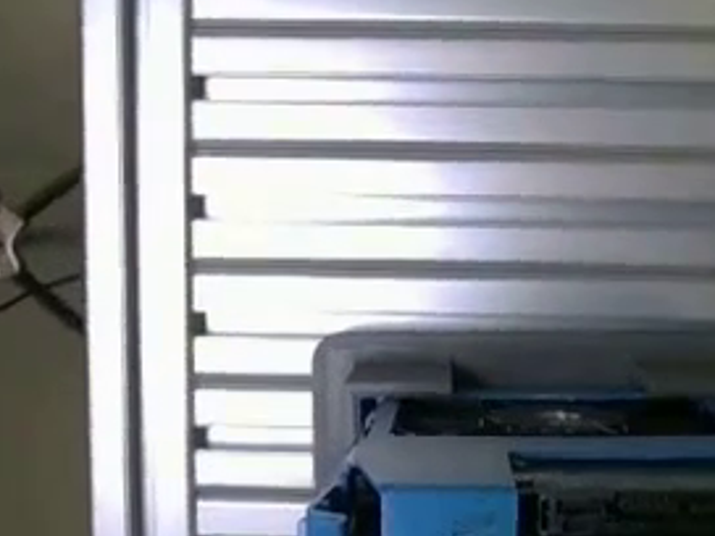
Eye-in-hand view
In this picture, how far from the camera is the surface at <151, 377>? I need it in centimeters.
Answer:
36.7 centimeters
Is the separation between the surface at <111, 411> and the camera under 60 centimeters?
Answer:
yes
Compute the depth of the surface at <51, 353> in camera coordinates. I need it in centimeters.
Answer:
125.3 centimeters
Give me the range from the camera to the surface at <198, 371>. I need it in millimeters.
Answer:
364 millimeters
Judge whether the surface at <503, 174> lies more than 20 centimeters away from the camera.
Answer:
yes
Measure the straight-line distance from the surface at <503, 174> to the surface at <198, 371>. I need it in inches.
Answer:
4.9 inches
